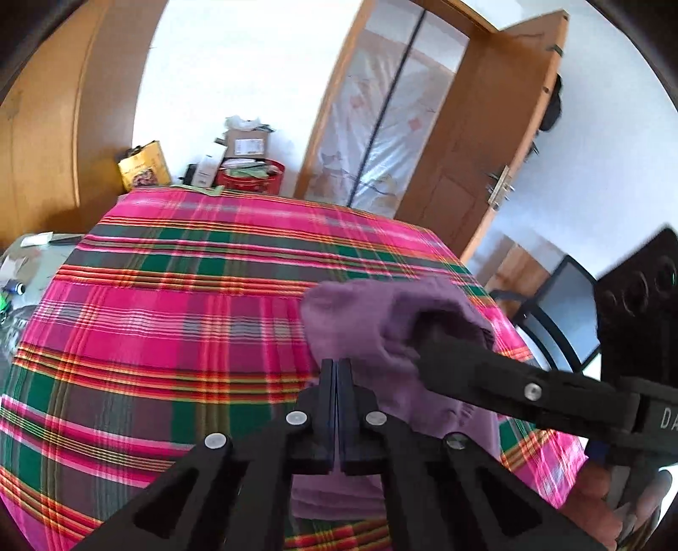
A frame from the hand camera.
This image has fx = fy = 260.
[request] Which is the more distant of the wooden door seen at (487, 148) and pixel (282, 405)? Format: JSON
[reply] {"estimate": "wooden door seen at (487, 148)"}
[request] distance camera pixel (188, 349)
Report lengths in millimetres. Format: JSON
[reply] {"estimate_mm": 210}
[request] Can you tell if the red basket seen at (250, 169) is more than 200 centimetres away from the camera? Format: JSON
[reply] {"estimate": false}
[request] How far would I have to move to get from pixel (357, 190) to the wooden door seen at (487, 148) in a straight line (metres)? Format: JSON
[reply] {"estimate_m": 1.00}
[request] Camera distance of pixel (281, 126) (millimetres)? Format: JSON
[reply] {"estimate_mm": 1063}
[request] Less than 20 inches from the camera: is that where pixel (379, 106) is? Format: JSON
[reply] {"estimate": false}
